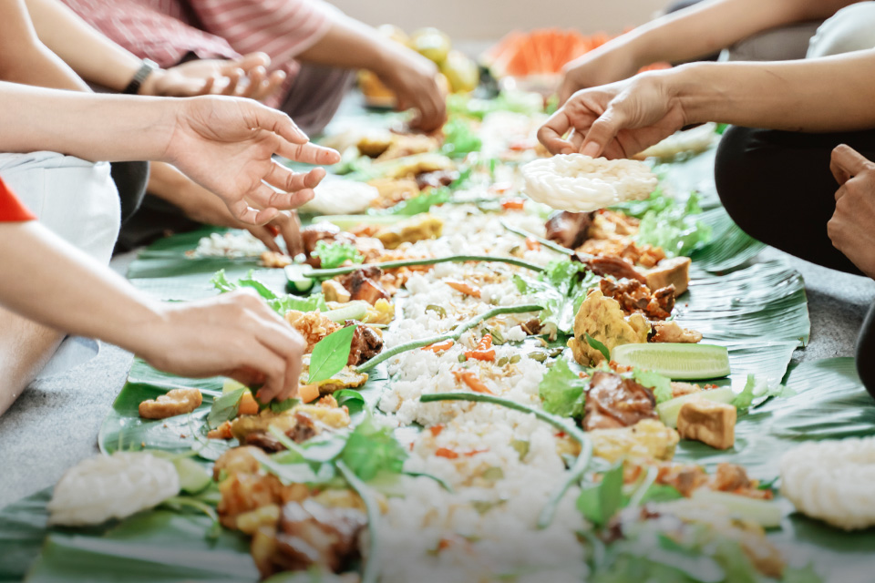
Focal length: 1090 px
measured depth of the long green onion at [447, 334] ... 1.011 meters.
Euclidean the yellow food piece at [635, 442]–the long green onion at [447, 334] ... 0.236 meters.
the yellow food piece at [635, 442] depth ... 0.838 meters.
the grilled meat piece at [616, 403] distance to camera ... 0.866 meters.
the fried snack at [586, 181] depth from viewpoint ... 1.061 meters.
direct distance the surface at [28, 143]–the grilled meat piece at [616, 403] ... 0.583 meters.
